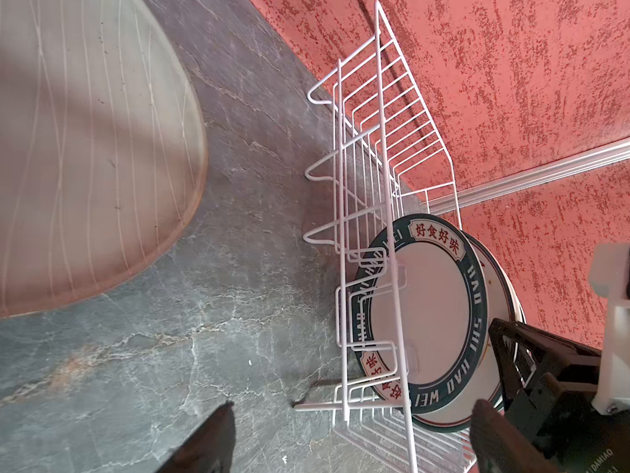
The remaining forward travel before the fingers are even with the plate @ 444,295 is 0.169 metres.
To bring the tool in line with the plate @ 444,295, nudge it right.
